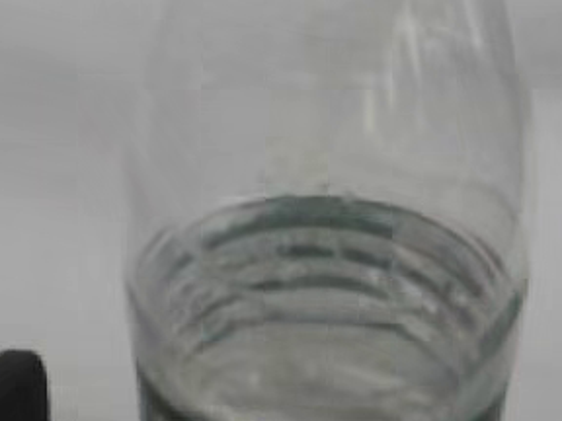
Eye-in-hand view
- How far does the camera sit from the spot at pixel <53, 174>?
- 33.2 cm.
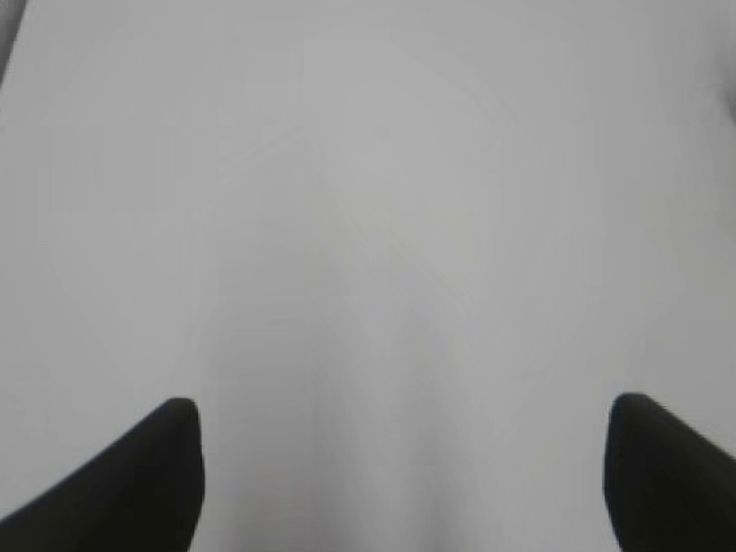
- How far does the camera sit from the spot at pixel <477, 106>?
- 47.4 cm.
